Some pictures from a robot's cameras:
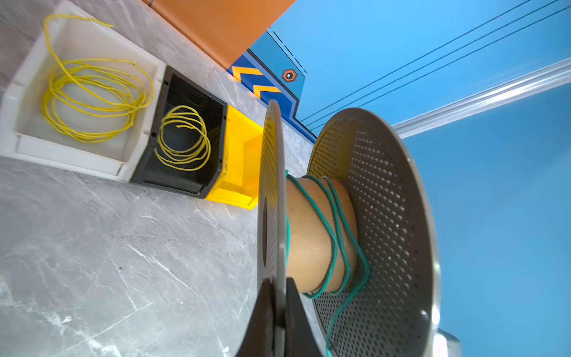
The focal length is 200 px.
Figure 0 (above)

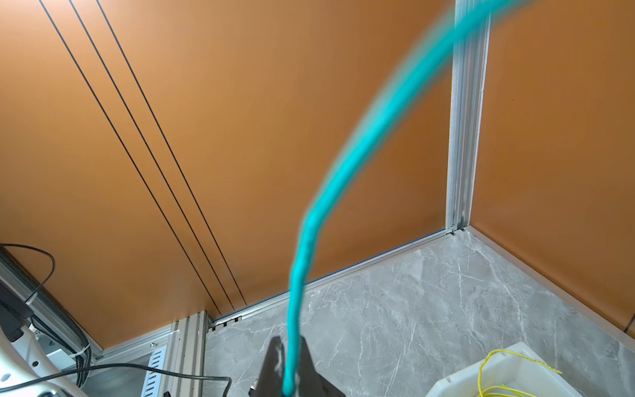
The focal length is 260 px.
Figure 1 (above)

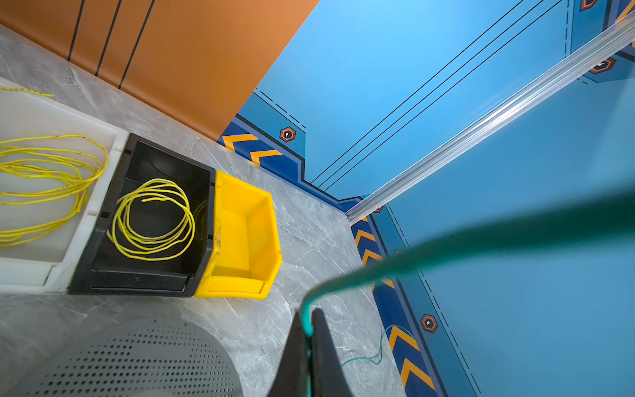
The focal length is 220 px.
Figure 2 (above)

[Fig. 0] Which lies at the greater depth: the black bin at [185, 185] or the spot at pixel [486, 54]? I think the spot at pixel [486, 54].
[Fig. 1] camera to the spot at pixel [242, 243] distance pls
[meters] 0.608 meters or so.
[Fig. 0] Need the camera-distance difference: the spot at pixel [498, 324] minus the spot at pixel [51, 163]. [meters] Depth difference is 0.274 meters.
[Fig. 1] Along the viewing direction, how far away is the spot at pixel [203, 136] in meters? I'd say 0.484 meters.
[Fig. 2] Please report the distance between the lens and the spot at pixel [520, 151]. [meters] Around 0.625 meters.
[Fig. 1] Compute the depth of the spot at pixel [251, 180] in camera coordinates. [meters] It's 0.551 meters away.
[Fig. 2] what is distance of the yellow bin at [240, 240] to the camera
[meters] 0.436 meters, roughly.
